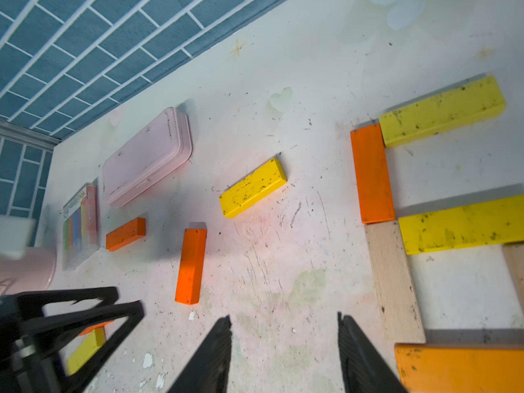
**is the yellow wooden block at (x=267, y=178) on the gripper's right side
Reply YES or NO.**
NO

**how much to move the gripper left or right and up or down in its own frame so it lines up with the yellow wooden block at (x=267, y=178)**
1.5 centimetres to the left, 2.1 centimetres down

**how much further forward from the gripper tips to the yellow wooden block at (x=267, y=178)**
Approximately 19.2 centimetres

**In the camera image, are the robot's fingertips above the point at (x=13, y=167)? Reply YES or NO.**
NO

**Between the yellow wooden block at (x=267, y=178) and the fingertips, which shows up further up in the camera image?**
The yellow wooden block at (x=267, y=178)

